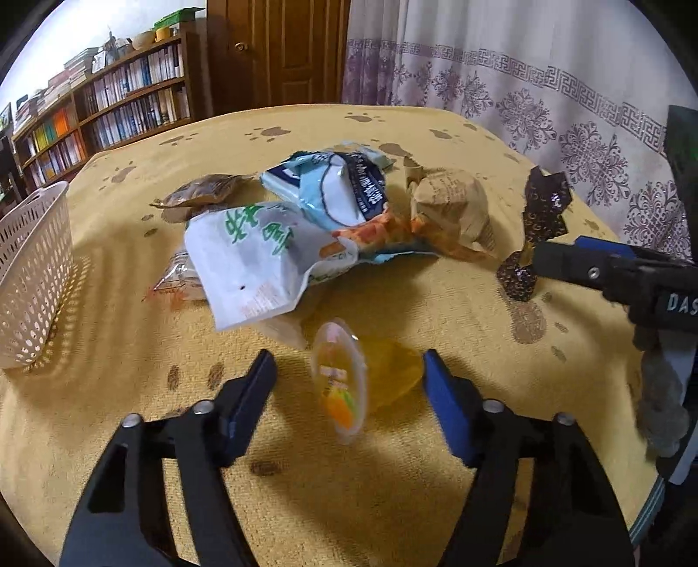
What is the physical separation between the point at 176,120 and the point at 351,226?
61.75 inches

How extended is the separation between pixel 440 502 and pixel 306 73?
1.76 metres

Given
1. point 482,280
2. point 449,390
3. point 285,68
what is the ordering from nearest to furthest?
point 449,390, point 482,280, point 285,68

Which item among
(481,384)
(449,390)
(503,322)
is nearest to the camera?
(449,390)

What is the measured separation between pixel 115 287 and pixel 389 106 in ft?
1.70

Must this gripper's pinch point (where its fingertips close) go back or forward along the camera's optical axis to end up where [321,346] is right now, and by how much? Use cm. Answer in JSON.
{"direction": "back", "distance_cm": 1.9}

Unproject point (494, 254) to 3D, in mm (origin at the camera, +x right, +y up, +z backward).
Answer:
(97, 21, -156)

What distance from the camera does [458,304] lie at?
15.3cm

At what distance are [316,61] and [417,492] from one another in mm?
1762

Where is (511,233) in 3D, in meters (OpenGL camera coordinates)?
(0.149, 0.048, -0.207)

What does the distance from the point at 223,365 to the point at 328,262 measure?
7.4 centimetres

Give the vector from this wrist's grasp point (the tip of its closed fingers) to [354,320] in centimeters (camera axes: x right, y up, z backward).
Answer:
(0.4, 1.6, -1.2)

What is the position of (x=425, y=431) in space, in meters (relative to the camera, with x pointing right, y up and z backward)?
(0.036, -0.067, -0.107)

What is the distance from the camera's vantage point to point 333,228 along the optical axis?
0.15 metres

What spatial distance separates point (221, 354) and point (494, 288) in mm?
172

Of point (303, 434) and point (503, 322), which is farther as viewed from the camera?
point (503, 322)

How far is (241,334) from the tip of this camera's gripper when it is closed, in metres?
0.06

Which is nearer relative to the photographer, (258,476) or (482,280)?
(258,476)

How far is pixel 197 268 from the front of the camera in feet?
0.39

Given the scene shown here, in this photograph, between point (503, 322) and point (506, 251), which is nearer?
point (503, 322)

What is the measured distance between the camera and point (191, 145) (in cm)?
29.3

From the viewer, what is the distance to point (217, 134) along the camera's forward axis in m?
0.32

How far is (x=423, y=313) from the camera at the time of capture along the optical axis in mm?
148

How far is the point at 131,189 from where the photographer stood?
8.61 inches

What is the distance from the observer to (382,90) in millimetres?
1026

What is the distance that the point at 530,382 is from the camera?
4.77 inches

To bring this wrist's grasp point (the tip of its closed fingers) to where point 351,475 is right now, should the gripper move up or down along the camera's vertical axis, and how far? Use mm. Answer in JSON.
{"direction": "down", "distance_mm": 45}
